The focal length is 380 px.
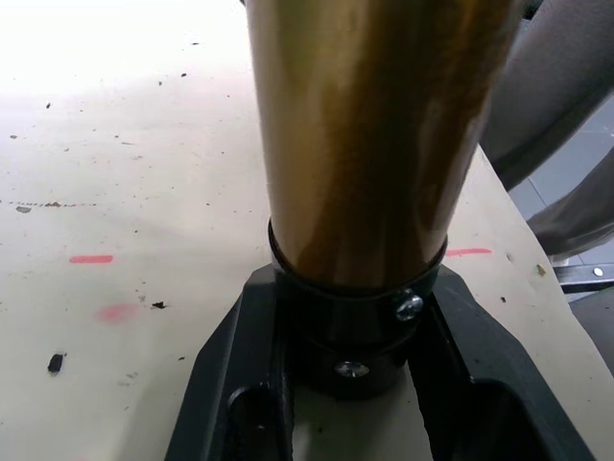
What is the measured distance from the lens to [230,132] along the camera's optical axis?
149 millimetres

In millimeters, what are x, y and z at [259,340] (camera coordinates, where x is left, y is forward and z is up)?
(8, 64, -19)

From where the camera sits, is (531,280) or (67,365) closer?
(67,365)

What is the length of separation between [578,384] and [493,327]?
0.049 meters

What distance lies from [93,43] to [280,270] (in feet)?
0.646

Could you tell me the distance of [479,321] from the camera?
2.60 inches

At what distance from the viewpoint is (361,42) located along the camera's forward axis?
0.041 m

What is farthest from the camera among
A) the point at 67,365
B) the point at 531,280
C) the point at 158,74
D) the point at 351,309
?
the point at 158,74

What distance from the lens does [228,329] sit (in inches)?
2.75

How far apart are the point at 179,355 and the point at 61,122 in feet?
0.386

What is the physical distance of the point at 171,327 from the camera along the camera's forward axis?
0.312 ft

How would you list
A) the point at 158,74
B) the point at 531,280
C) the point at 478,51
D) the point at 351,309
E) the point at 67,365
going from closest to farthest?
the point at 478,51, the point at 351,309, the point at 67,365, the point at 531,280, the point at 158,74

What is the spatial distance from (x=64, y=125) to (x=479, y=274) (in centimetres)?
16.3

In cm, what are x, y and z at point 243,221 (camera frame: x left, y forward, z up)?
(2.0, 11.8, 0.2)

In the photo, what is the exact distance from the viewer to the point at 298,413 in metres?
0.084

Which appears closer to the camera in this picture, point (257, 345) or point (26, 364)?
point (257, 345)

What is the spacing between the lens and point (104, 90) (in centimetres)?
16.7

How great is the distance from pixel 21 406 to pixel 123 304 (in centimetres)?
2.9

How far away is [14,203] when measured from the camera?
0.122 m

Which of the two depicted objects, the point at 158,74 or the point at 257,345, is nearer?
the point at 257,345

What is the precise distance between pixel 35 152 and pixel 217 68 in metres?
0.087

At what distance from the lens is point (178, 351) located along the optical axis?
0.298 ft

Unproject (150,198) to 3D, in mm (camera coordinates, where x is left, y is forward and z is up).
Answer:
(52, 125, 10)
